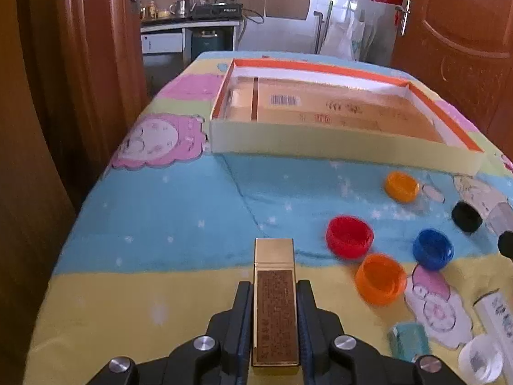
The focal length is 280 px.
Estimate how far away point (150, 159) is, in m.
0.224
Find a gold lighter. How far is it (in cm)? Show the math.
Location: (274, 300)
Endpoints: (253, 303), (296, 303)
Apparent size = 296 - 253 = 43 px
True size ~ 1.7 cm
Distance = focal length * true size / apparent size = 280 * 1.7 / 43 = 11.1 cm
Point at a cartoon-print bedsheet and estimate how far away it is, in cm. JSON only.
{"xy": [169, 218], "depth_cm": 18.0}
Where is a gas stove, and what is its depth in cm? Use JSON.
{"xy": [217, 9], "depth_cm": 130.0}
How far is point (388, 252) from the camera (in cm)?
17.7
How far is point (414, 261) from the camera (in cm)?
17.3
